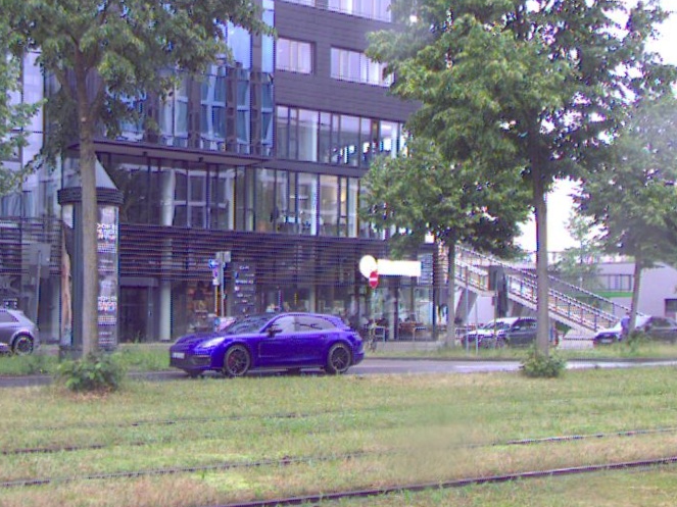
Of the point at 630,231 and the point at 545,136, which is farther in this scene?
the point at 630,231

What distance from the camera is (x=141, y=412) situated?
11945 millimetres

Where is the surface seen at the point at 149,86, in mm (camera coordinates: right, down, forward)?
(-2760, -2359, 14549)

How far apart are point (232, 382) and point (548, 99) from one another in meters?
7.08

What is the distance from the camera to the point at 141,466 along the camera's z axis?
26.1 ft

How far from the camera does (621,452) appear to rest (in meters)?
9.88

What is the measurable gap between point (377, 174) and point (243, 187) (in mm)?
12465

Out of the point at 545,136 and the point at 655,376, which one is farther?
the point at 545,136

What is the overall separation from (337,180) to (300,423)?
41.4 meters

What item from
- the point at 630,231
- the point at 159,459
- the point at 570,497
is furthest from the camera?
the point at 630,231

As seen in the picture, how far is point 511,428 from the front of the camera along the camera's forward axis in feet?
37.0

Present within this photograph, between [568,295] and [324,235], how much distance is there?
95.7 feet

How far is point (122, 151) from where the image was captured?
44.0m

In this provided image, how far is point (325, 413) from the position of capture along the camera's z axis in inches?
479

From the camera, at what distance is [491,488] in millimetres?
7763

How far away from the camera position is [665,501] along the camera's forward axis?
7.65 metres

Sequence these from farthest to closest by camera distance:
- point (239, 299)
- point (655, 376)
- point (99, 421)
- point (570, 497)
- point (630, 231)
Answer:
1. point (239, 299)
2. point (630, 231)
3. point (655, 376)
4. point (99, 421)
5. point (570, 497)

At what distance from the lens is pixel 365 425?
10.9m

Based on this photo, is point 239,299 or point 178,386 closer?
point 178,386

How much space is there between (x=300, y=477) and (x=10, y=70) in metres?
7.98

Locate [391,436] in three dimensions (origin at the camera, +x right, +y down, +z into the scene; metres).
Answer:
(0.51, 1.78, 10.33)

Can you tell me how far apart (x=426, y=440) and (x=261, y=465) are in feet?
7.08

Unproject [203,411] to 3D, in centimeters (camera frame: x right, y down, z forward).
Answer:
(-166, 187, 1226)
